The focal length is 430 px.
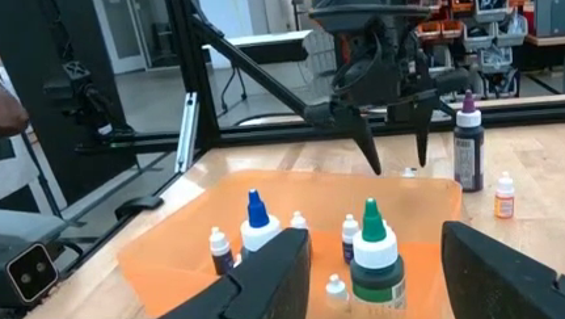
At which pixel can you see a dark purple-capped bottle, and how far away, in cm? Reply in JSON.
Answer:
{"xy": [468, 143], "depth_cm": 47.0}

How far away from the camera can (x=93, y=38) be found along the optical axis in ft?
9.012

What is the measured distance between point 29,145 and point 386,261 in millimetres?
2630

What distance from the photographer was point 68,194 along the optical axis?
8.786 feet

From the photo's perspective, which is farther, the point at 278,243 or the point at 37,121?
the point at 37,121

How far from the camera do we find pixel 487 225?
41.8 cm

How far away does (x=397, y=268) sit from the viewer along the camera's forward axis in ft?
0.855

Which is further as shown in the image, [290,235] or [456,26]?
[456,26]

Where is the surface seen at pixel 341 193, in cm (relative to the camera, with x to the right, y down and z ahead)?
(5.8, 3.3, 41.2)

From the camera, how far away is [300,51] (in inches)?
107.95

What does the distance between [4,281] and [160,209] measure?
0.695ft

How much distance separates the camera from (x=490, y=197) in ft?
1.547

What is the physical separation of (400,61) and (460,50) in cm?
174.0

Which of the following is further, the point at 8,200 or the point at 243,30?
the point at 243,30

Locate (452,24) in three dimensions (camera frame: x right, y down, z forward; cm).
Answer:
(78.5, -62.3, 188.1)

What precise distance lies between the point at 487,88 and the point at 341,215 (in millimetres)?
1911

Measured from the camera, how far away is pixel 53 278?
0.448 meters

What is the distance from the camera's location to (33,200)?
2.482m
